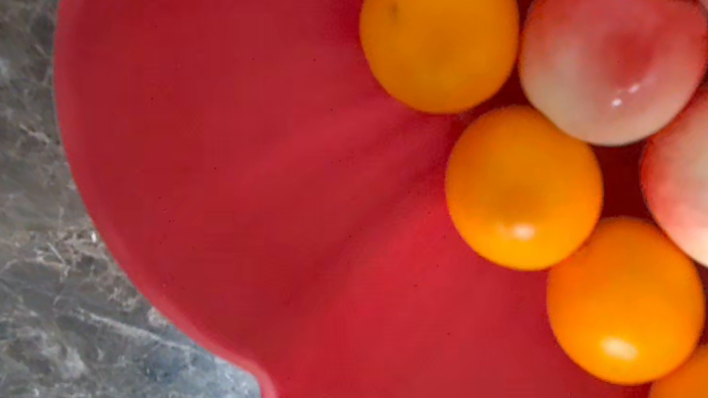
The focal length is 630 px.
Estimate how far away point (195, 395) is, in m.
0.190
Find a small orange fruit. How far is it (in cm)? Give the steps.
Position in the image: (523, 178)
Edge pixels: (454, 146), (588, 236)
Apparent size = √((588 - 454)² + (236 - 146)²) = 161 px
Real size ≈ 3.3 cm
Depth = focal length × real size / apparent size = 630 × 3.3 / 161 = 12.9 cm
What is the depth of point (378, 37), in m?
0.124
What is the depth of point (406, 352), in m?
0.139
